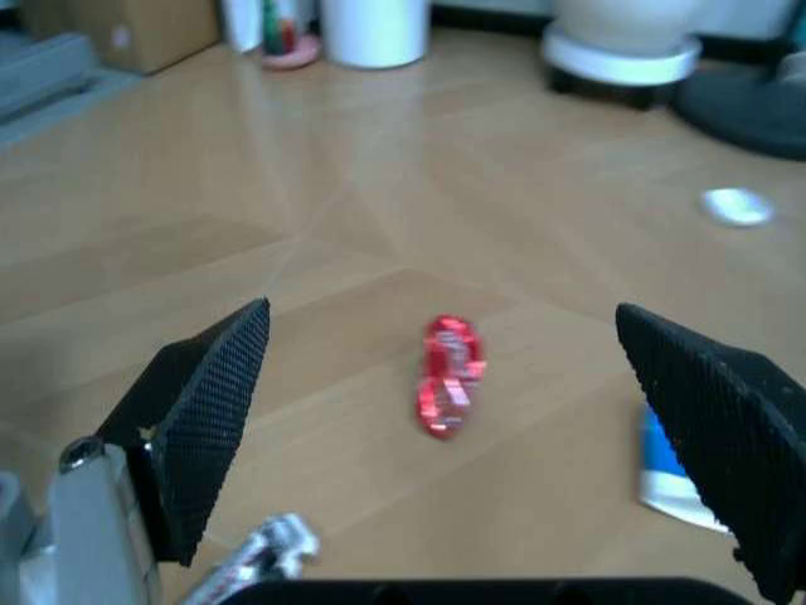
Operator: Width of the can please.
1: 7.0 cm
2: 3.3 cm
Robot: 1: 7.0 cm
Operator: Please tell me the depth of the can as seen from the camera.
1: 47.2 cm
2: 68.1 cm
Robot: 1: 47.2 cm
